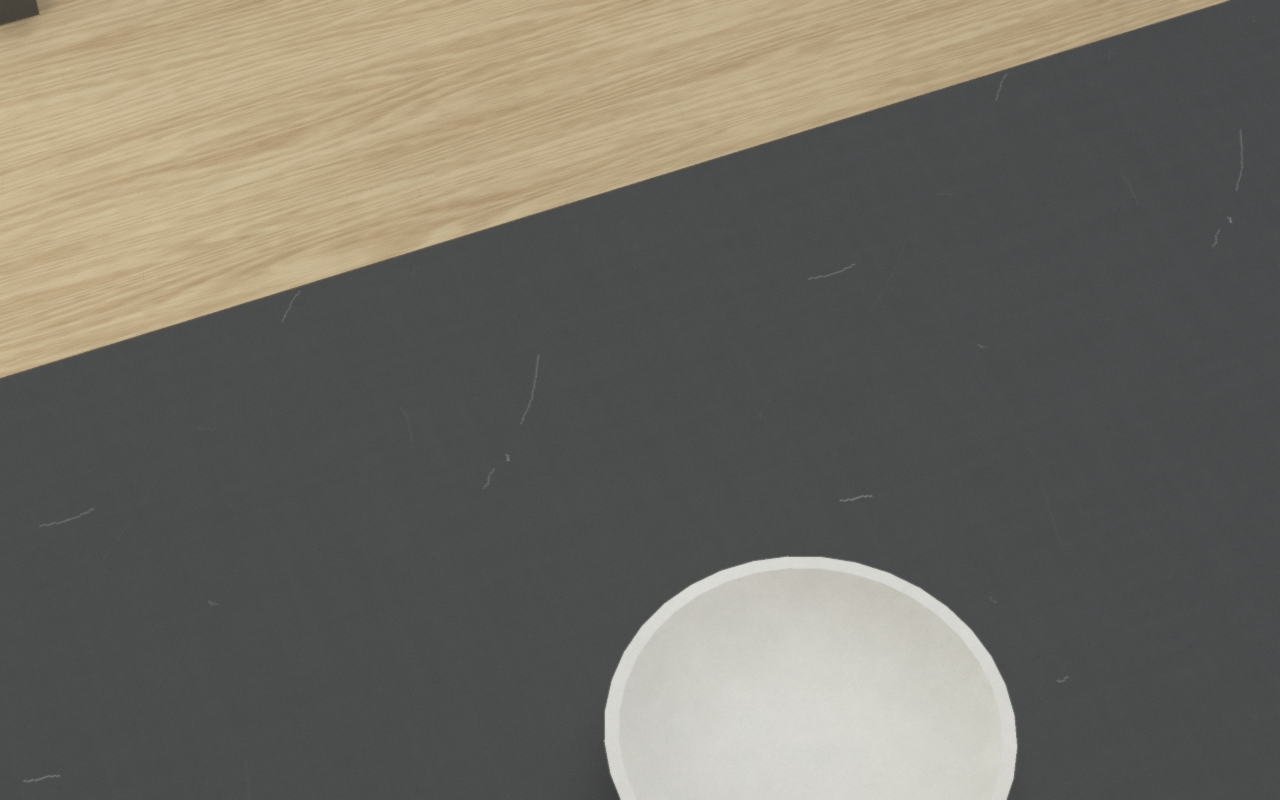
Query: Where along the depth axis is pixel (1040, 217), counting from the camera?
Result: 70 cm, roughly.
Query: From the camera, how far is pixel (581, 58)?
Result: It's roughly 170 cm from the lens.
Query: what depth is pixel (954, 739) at
Result: Roughly 60 cm from the viewpoint.
Query: Tell me how far into the scene pixel (786, 787) sits, measured from the camera.
Result: 60 cm, roughly.
Query: How long would a straight line from pixel (581, 58) to pixel (812, 750) be?
Result: Looks like 114 cm.
